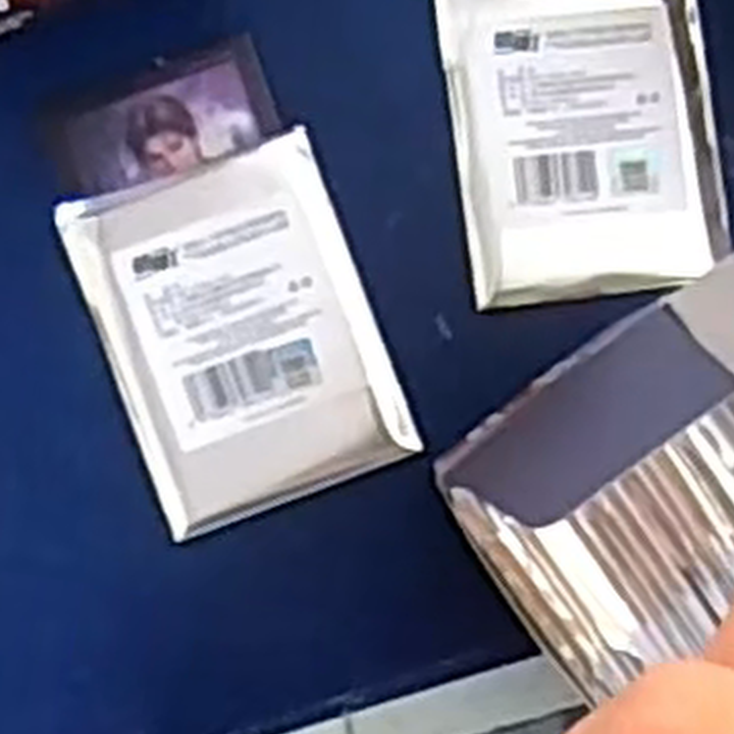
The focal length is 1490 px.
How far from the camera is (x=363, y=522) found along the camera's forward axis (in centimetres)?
45.9

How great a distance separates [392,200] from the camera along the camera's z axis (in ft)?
1.505

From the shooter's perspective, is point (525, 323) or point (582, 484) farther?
point (525, 323)

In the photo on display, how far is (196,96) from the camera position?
462 mm

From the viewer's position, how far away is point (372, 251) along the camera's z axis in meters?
0.459

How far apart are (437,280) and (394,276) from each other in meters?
0.013

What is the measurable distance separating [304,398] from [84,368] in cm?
6.7

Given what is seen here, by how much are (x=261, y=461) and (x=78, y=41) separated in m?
0.138

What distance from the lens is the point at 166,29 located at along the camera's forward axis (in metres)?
0.462

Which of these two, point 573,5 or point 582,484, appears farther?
point 573,5

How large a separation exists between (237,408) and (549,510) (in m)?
0.159

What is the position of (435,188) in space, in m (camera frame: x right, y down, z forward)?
(0.021, -0.055, 0.459)

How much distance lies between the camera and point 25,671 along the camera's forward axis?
0.461m

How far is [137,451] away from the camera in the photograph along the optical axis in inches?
18.12

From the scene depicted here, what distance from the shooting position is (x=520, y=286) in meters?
0.456

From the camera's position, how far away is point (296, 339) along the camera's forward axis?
1.503 ft

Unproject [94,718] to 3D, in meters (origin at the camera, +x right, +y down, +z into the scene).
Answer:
(-0.082, 0.106, 0.458)

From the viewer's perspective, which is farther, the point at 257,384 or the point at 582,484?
the point at 257,384

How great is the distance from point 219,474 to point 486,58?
151 millimetres

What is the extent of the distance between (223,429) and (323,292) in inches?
2.03

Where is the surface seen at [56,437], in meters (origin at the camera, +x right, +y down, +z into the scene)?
(-0.094, 0.021, 0.462)
